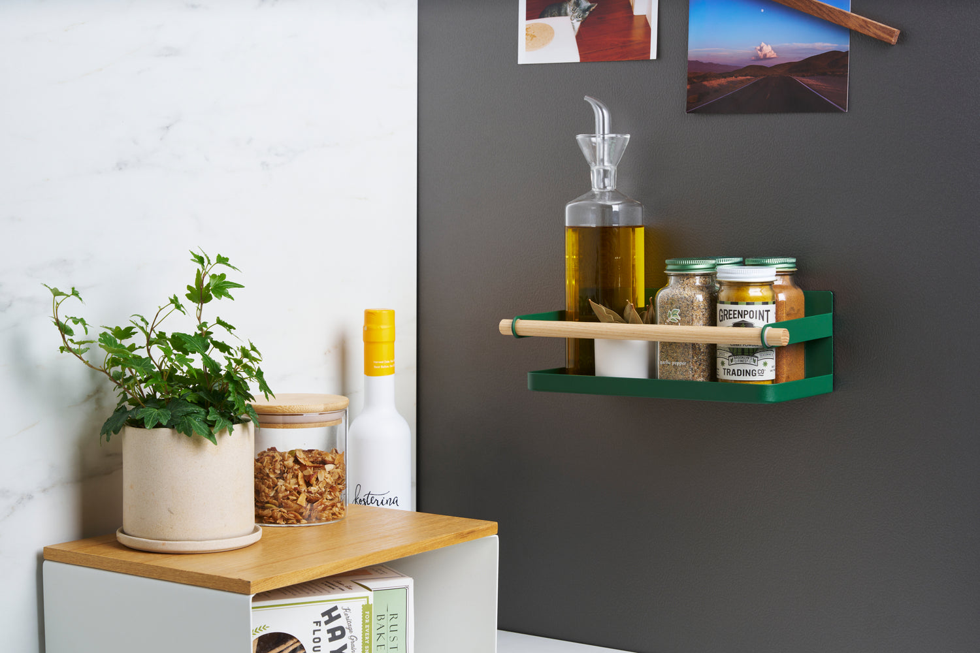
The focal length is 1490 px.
Prompt: Between the olive oil bottle @ <602, 241> and the white bottle with yellow cap @ <378, 424>, what's the distance? A rough figure will do.
Response: 1 ft.

Prompt: Could you tell me whether the olive oil bottle @ <602, 241> would fit into a gap 0.19 ft wide?
Response: No.

Prompt: size check: the spice jar with green lid @ <687, 311> or the olive oil bottle @ <602, 241>, which wins?
Response: The olive oil bottle.

Prompt: Is the beige ceramic planter @ <188, 490> or is the photo of desert road @ <771, 87> the farther one from the camera?
Response: The photo of desert road.

